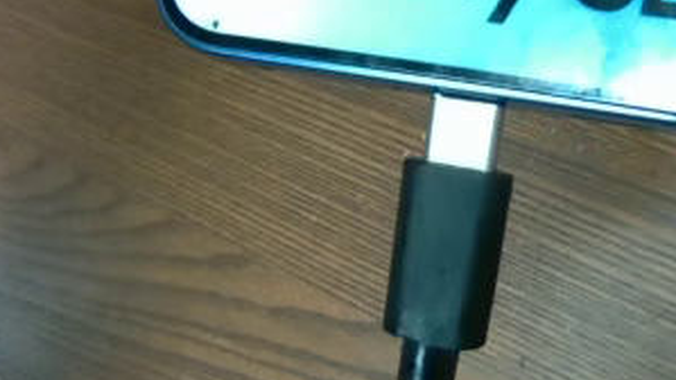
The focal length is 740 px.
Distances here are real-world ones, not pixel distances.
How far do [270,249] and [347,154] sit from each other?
57mm

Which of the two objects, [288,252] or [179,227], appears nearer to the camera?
[288,252]

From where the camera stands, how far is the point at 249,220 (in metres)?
0.349

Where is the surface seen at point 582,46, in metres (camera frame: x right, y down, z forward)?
(0.025, -0.014, 0.073)

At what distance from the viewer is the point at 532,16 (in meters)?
0.074

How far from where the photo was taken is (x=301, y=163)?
339mm

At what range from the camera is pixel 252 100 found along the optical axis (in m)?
0.356

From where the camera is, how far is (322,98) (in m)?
0.339

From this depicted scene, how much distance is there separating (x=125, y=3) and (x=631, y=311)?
0.960 feet

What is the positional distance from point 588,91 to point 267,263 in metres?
0.278

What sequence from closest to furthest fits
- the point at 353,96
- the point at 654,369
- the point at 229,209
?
the point at 654,369 < the point at 353,96 < the point at 229,209

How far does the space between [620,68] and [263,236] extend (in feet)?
0.921

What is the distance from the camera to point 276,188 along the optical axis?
344mm

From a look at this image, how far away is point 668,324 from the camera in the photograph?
0.841ft

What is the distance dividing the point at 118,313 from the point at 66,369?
0.151ft

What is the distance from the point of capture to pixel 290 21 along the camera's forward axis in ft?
0.268

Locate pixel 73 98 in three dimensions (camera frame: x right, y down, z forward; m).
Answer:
(-0.137, -0.047, 0.410)

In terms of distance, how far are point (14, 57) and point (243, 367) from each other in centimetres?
22.3

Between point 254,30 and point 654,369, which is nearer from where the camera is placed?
point 254,30

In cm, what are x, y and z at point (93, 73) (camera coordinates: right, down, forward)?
(-12.5, -5.9, 40.6)

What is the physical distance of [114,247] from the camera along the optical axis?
386 mm

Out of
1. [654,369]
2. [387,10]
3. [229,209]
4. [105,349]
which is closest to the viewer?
[387,10]

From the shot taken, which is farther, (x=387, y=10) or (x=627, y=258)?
(x=627, y=258)
